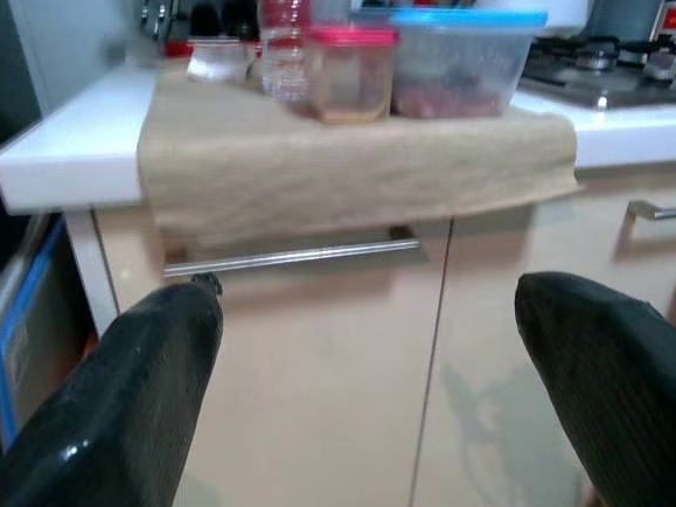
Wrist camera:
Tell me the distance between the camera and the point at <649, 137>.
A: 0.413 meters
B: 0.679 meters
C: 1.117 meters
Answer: A
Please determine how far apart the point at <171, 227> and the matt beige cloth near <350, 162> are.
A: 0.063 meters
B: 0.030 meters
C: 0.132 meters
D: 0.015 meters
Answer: C
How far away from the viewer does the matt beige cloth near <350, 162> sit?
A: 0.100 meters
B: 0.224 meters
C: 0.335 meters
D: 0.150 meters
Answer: C
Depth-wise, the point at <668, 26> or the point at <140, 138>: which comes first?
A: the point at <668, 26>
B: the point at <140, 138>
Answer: B
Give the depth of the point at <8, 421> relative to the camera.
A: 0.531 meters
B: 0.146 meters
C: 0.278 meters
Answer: C
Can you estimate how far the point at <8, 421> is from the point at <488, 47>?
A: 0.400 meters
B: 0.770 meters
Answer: A
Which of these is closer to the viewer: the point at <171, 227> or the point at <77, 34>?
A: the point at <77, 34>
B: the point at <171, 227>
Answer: B
